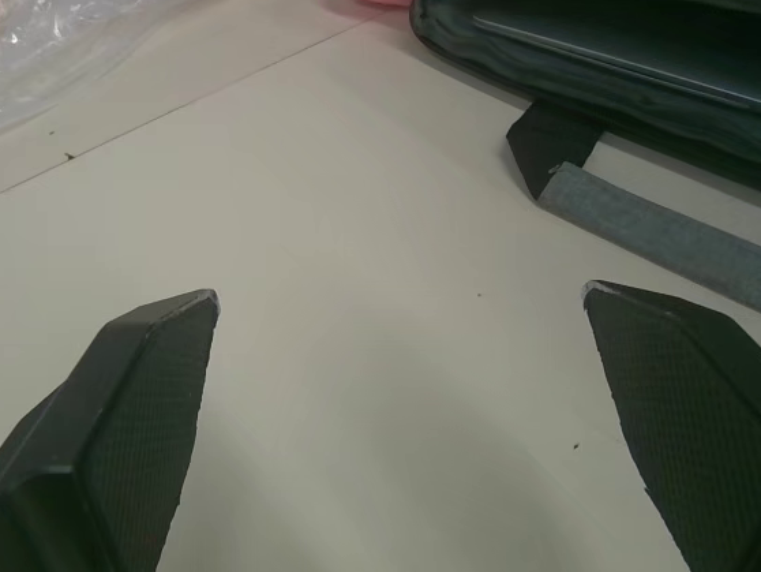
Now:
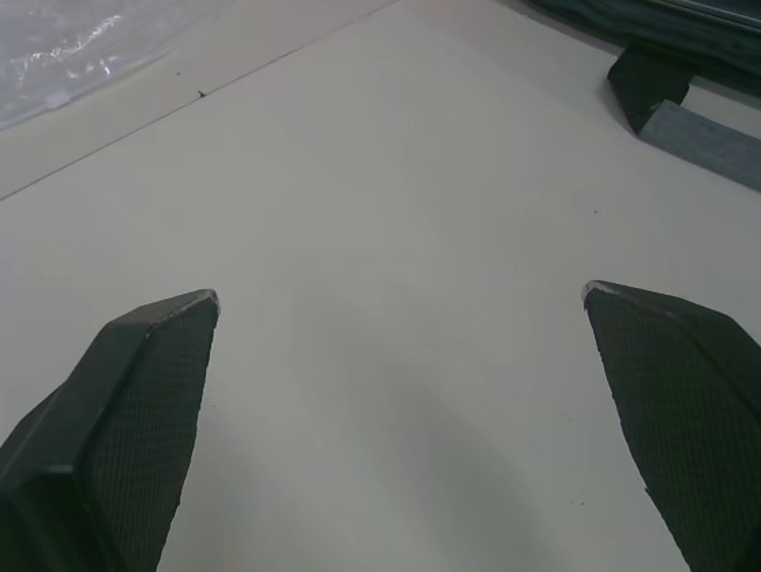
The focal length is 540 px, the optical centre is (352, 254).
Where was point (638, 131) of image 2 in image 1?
[537, 197]
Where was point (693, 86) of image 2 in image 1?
[601, 144]
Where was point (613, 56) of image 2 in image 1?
[518, 111]
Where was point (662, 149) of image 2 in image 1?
[562, 218]
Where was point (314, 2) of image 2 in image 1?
[214, 54]
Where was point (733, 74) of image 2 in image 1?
[642, 131]
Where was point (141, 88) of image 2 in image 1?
[10, 149]
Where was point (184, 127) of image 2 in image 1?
[45, 194]
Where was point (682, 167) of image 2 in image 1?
[583, 239]
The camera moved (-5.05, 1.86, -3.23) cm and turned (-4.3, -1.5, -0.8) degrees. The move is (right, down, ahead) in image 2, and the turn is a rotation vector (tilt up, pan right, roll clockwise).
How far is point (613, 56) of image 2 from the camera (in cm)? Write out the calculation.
In image 1: (518, 111)
Lens distortion: small
Corrected for the turn = (518, 111) rotated by (4.3, 1.5, 0.8) degrees = (540, 68)
Shift in x = 540 − 613 = -73 px
Pixels from centre = 540 − 352 = 188 px
Depth = (focal length × move right − pixels from centre × move ahead) / shift = (540 × (-5.05) − 188 × (-3.23)) / (-73) = (-2727 − (-607.24)) / (-73) = -2119.76 / (-73) = 29.0 cm
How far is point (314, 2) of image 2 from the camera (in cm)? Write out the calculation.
In image 1: (214, 54)
Lens distortion: small
Corrected for the turn = (214, 54) rotated by (4.3, 1.5, 0.8) degrees = (228, 6)
Shift in x = 228 − 314 = -86 px
Pixels from centre = 228 − 352 = -124 px
Depth = (focal length × move right − pixels from centre × move ahead) / shift = (540 × (-5.05) − (-124) × (-3.23)) / (-86) = (-2727 − 400.52) / (-86) = -3127.52 / (-86) = 36.4 cm
